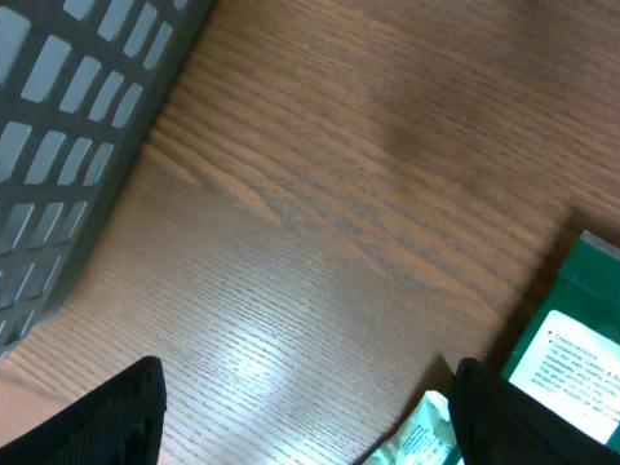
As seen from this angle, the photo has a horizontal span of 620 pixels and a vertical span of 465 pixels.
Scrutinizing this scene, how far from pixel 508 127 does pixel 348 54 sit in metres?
0.107

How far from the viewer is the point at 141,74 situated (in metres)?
0.223

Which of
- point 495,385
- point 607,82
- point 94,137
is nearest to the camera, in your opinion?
point 495,385

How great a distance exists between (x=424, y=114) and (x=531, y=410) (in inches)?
8.58

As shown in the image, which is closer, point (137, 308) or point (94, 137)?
point (94, 137)

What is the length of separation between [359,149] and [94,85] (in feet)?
0.494

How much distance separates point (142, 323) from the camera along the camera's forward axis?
289 mm

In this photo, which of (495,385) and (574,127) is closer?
(495,385)

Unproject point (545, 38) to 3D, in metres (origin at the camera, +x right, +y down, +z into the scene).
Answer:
(0.140, -0.115, 0.249)

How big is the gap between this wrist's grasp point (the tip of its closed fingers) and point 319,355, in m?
0.183

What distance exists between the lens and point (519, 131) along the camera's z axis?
0.826 ft

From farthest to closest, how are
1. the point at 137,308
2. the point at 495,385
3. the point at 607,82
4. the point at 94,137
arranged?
the point at 137,308 → the point at 607,82 → the point at 94,137 → the point at 495,385

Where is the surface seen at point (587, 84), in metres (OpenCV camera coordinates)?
(0.162, -0.087, 0.246)

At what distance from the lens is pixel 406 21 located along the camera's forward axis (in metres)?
0.259

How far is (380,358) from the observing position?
0.876 ft

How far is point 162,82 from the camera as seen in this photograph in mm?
255

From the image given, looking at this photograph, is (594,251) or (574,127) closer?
(594,251)

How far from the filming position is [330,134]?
26.7 centimetres

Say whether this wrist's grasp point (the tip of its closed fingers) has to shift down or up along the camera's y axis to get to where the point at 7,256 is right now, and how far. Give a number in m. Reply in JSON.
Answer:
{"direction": "up", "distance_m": 0.022}

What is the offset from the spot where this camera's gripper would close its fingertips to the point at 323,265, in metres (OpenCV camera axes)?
(0.011, -0.013, 0.175)

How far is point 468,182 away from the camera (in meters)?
0.256

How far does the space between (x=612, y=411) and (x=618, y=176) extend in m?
0.130

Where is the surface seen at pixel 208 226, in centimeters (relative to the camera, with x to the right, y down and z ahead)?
(-6.8, -0.4, 28.0)

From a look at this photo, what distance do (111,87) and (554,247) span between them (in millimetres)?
260

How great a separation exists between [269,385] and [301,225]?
0.356 ft

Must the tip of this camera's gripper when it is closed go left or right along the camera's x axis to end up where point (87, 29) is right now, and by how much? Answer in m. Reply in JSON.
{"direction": "left", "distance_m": 0.088}

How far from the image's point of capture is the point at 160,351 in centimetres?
28.8
